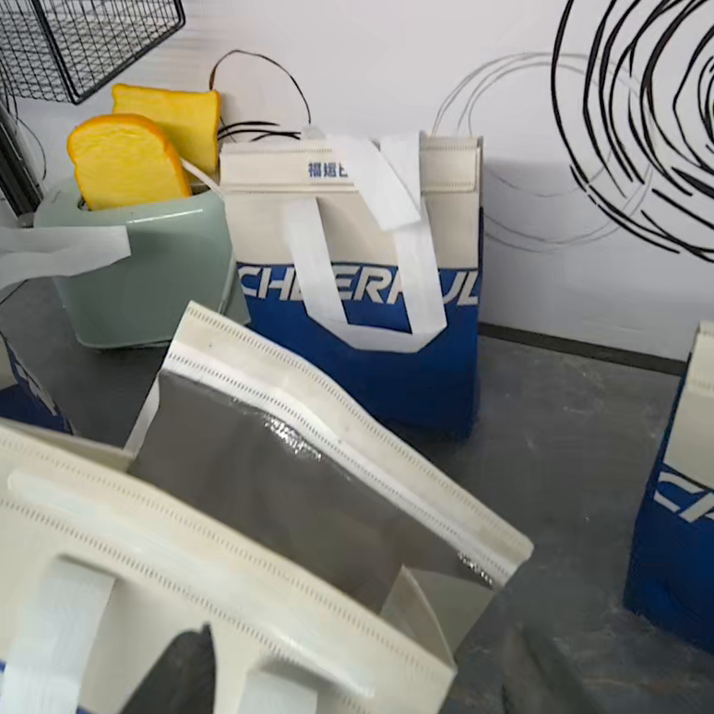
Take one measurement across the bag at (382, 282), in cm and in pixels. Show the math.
Actual size ≈ 19.1 cm
Edges: (239, 281), (478, 284)
Apparent size = √((478 − 239)² + (284 − 281)²) = 239 px
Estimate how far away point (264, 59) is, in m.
0.631
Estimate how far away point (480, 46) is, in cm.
53.4
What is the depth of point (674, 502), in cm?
34.0
